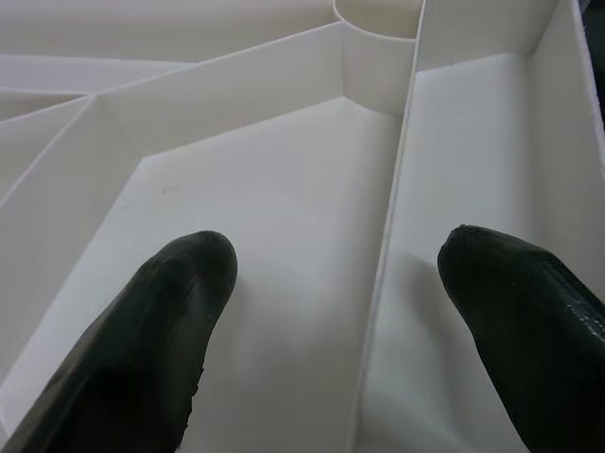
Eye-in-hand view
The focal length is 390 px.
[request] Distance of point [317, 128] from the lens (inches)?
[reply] 7.2 inches
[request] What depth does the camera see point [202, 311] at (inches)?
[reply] 3.1 inches
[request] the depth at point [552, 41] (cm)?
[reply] 15.4 centimeters
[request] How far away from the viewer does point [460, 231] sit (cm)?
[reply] 9.5 centimeters
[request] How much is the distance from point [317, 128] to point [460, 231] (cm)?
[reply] 10.5 centimeters
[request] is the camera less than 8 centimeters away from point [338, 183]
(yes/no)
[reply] no
